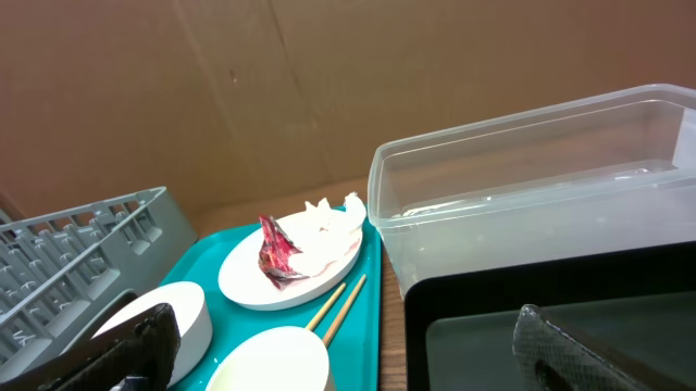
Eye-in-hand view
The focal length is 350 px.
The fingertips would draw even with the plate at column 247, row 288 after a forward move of 10.3 in.
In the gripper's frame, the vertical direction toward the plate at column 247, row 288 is down.
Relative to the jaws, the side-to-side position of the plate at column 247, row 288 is 4.7 in to the left.
